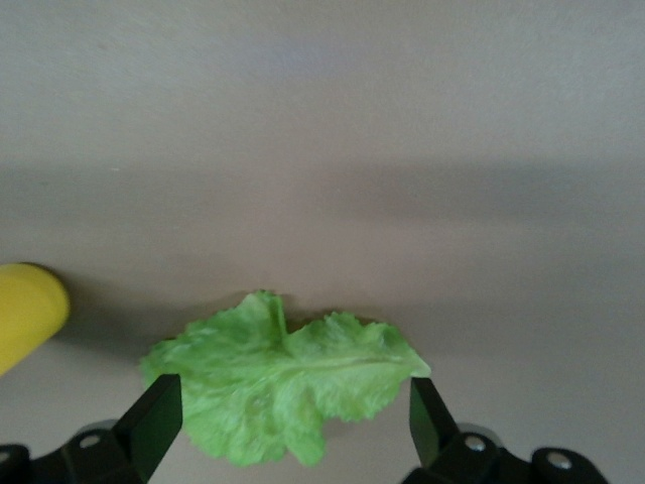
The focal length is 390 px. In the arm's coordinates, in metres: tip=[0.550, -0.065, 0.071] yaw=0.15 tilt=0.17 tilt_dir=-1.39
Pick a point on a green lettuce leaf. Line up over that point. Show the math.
Green lettuce leaf: pixel (287, 388)
Where the gripper would land: (304, 310)
Gap right in the image ~ -0.011 m
Gap up in the image ~ -0.044 m
Image right, in the arm's axes = (cos(yaw), sin(yaw)) = (cos(0.15), sin(0.15)) = (0.989, 0.149)
Image up, in the arm's axes = (-sin(yaw), cos(yaw)) = (-0.149, 0.989)
Move = gap right * image right + gap up * image up = -0.011 * (0.989, 0.149) + (-0.044) * (-0.149, 0.989) = (-0.004, -0.045) m
Target = tip + move = (0.550, -0.065) + (-0.004, -0.045) = (0.546, -0.110) m
Length of the move = sqrt((-0.004)**2 + (-0.045)**2) = 0.045 m
Already lined up (within 0.02 m)? 0.045 >= 0.02, so no
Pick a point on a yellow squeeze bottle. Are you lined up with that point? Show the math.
Yellow squeeze bottle: pixel (25, 308)
Where the gripper would land: (304, 310)
Gap right in the image ~ -0.138 m
Gap up in the image ~ 0.020 m
Image right, in the arm's axes = (cos(yaw), sin(yaw)) = (cos(0.15), sin(0.15)) = (0.989, 0.149)
Image up, in the arm's axes = (-sin(yaw), cos(yaw)) = (-0.149, 0.989)
Move = gap right * image right + gap up * image up = -0.138 * (0.989, 0.149) + 0.020 * (-0.149, 0.989) = (-0.139, -0.001) m
Target = tip + move = (0.550, -0.065) + (-0.139, -0.001) = (0.411, -0.066) m
Length of the move = sqrt((-0.139)**2 + (-0.001)**2) = 0.139 m
Lined up (within 0.02 m)? 0.139 >= 0.02, so no
